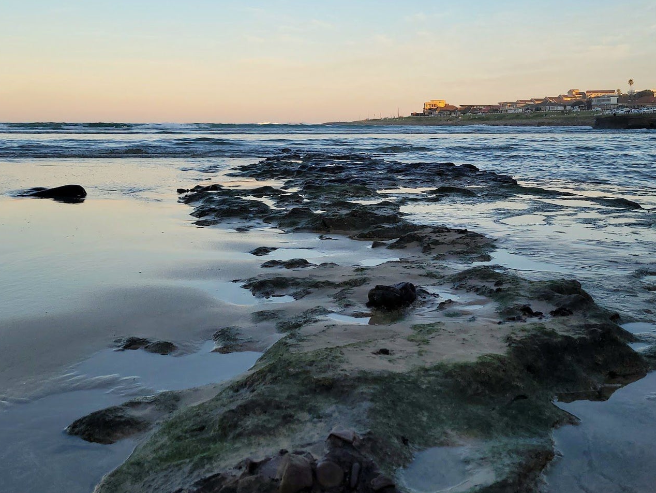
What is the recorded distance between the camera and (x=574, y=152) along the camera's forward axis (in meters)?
21.8

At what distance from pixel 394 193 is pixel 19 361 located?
7.91 metres

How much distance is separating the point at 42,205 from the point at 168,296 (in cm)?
518

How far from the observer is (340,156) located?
19739 mm

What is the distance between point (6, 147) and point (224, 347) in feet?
78.8

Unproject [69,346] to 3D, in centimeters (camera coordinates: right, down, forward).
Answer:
(-138, 53, 308)

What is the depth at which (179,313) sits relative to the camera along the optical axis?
361 centimetres

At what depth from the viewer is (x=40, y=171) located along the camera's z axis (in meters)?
13.8

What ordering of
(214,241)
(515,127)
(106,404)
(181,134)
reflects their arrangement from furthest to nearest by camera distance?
(515,127), (181,134), (214,241), (106,404)

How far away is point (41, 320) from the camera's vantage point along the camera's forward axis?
3438 millimetres

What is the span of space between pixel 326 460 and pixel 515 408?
95cm

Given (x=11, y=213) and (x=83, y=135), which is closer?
(x=11, y=213)

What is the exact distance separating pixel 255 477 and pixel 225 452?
294mm

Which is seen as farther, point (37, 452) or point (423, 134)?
point (423, 134)

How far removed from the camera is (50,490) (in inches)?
73.3

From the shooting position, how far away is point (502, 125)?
78167 mm

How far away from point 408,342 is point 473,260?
222 cm

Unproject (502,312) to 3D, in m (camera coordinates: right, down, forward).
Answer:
(1.00, 0.37, 3.28)

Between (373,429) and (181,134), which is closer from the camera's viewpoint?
(373,429)

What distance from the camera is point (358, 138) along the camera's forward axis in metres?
40.8

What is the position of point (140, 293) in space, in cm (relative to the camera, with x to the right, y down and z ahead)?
(-131, 32, 399)

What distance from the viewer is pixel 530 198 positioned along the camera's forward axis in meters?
9.13

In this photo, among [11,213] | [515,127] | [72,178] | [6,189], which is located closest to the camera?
[11,213]
